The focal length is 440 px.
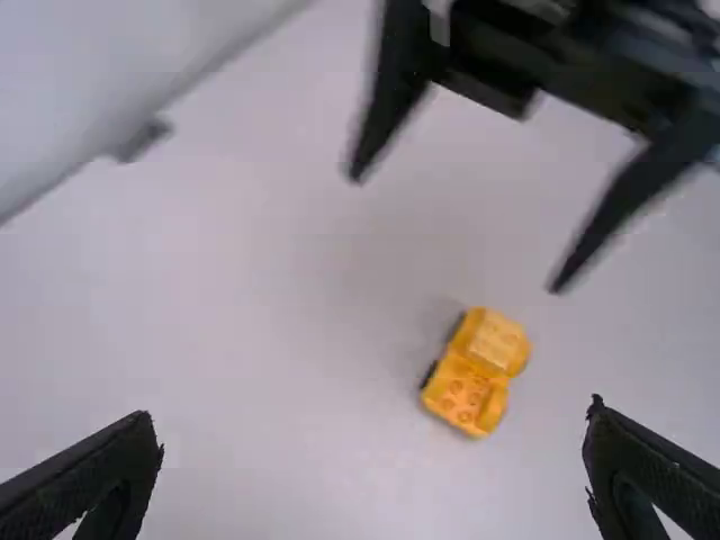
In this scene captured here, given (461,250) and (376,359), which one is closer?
(376,359)

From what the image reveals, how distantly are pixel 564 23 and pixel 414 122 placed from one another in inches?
13.37

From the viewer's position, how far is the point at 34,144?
1.265ft

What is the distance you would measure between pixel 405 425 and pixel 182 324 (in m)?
0.191

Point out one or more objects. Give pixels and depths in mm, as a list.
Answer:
- car [476, 371]: 333 mm

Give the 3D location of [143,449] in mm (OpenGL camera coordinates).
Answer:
(-46, -36, -89)

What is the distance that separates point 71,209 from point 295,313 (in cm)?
22.3

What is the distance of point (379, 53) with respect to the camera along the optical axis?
0.562ft

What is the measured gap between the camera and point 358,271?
388 millimetres

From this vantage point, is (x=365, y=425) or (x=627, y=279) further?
(x=627, y=279)

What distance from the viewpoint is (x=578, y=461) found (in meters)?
0.332

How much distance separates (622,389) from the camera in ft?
1.195

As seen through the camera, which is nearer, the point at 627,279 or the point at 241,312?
the point at 241,312

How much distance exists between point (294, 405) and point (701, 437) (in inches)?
12.92

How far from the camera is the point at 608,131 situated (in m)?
0.520

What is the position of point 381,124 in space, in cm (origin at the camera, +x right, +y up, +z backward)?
(0.5, 6.2, -18.2)

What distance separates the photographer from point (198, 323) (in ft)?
1.144

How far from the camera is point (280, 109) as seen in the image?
0.474 meters
